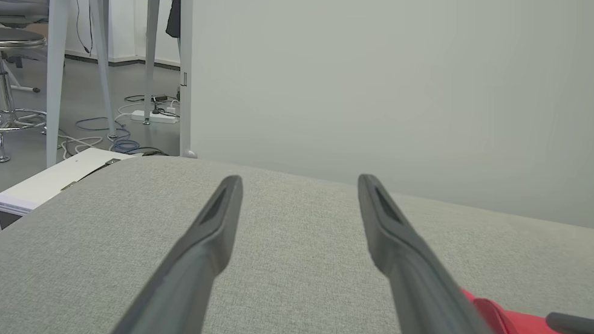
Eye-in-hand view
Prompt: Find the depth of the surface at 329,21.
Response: 64.1 cm

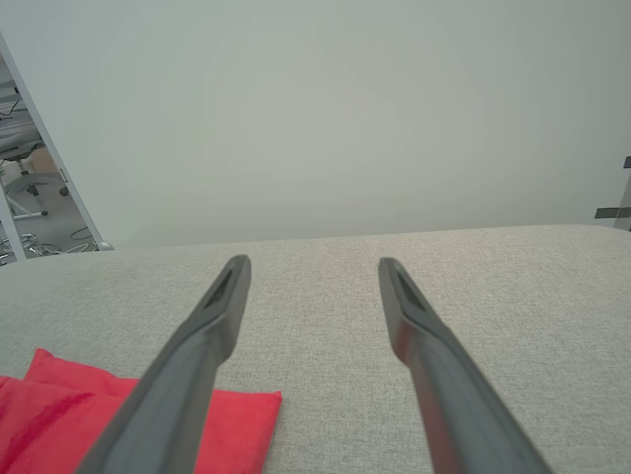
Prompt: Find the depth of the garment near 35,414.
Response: 21.3 cm

